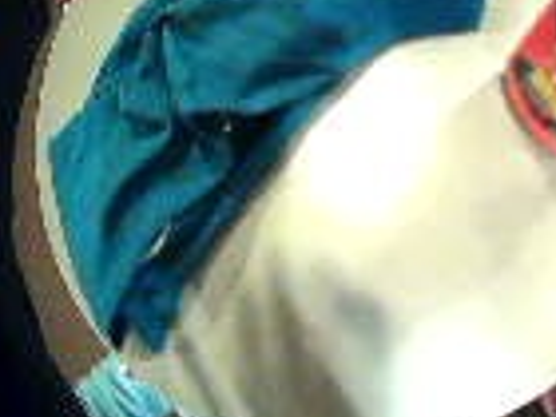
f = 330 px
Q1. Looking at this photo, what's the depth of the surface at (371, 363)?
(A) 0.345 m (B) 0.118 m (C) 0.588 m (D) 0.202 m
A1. (D)

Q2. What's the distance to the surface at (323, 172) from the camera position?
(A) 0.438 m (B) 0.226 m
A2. (B)

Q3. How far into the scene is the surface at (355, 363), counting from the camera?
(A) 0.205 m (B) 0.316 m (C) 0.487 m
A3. (A)

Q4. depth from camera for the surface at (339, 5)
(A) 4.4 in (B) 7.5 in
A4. (B)

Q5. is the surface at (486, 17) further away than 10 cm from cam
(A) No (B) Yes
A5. (B)

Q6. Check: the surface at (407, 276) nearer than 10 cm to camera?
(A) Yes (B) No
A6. (B)

